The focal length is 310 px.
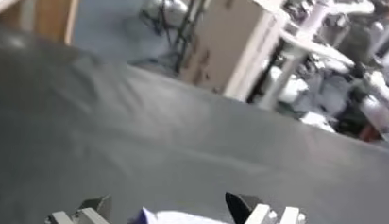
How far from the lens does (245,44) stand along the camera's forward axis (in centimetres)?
132.8

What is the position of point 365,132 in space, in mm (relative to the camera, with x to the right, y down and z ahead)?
(1119, 134, 2175)

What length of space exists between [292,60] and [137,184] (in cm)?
142.3

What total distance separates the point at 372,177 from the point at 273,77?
97.65 inches

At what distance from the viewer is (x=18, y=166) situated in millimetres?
275

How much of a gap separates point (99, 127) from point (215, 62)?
1.246m

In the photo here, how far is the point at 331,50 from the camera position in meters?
1.504

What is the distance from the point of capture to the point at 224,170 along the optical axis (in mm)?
410

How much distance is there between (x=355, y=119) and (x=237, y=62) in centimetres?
130.3

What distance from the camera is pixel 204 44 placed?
1.788 metres

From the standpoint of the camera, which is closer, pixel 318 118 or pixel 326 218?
pixel 326 218

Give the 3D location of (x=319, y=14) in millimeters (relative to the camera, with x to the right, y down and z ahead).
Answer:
(514, -401, 1373)

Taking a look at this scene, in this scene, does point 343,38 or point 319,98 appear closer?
point 319,98

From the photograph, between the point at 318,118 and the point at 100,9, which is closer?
the point at 318,118

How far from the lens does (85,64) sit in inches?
19.10

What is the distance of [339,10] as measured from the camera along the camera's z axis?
2.647 meters

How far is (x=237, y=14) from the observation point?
4.789 feet
